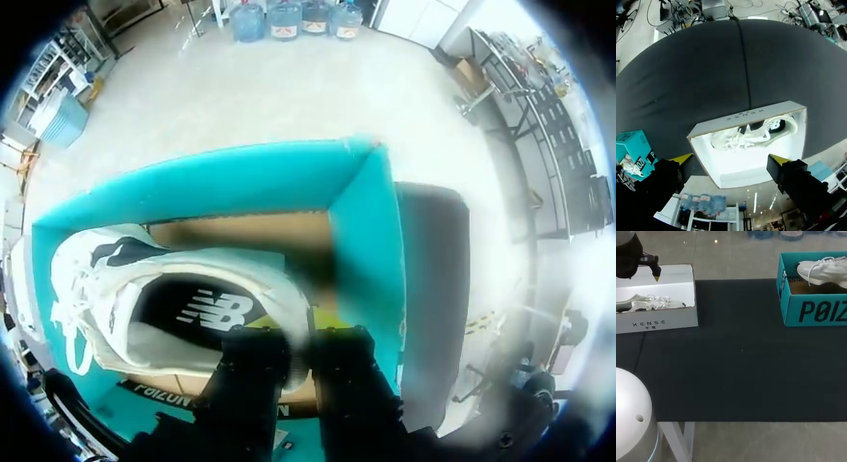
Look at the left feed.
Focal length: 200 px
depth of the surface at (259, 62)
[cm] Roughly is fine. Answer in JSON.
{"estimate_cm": 28}
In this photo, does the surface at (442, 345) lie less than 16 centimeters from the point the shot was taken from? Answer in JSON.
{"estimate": false}
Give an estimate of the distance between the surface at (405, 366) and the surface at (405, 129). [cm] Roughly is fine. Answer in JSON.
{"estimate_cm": 39}
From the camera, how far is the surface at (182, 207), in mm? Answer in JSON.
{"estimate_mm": 177}
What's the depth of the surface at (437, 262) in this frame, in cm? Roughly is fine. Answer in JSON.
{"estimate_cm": 26}
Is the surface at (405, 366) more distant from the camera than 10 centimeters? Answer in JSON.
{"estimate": true}
